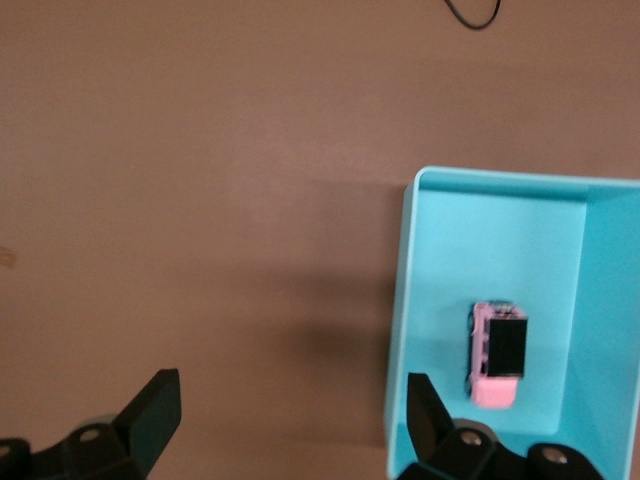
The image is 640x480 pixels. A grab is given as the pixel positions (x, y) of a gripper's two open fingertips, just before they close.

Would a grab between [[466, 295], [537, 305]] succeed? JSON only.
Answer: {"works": false, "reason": "slips"}

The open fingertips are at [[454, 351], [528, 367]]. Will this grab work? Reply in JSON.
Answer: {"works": true}

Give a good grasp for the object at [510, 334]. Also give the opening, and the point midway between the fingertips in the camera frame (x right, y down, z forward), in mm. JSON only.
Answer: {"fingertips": [[457, 350], [527, 358]], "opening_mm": 84, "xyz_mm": [202, 134, 456]}

